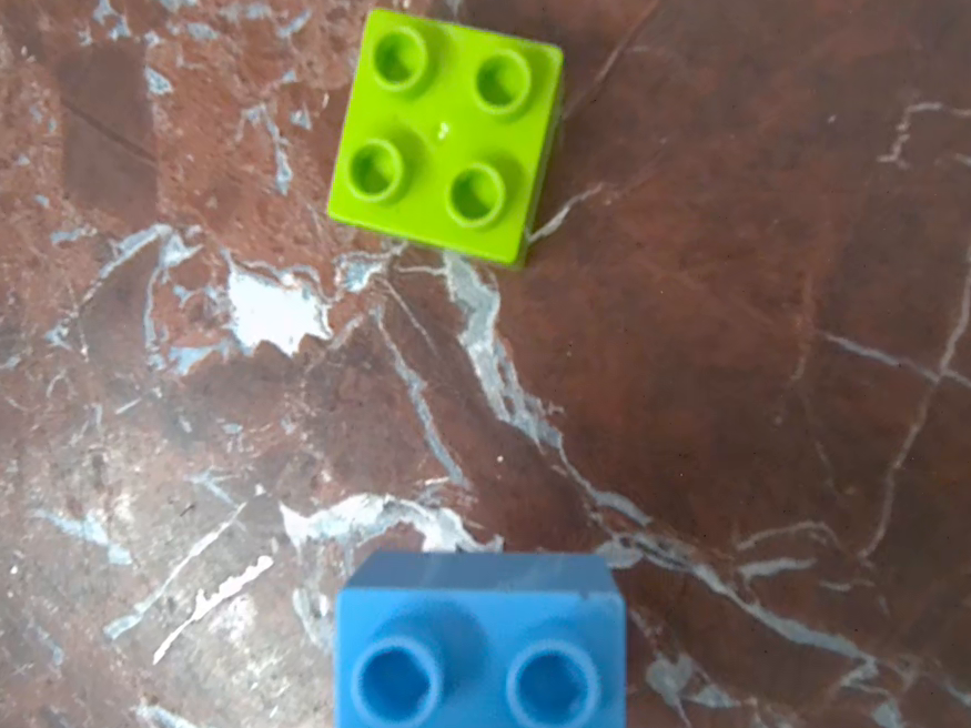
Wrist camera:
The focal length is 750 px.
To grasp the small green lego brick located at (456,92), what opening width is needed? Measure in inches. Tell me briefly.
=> I'd estimate 1.3 in.
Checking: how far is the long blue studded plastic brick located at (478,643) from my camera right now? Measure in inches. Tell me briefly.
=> I'd say 3.2 in.
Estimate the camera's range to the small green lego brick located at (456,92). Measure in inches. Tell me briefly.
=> The camera is 4.6 in from the small green lego brick located at (456,92).
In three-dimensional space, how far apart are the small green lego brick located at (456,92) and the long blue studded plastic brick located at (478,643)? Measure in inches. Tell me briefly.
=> About 3.0 in.
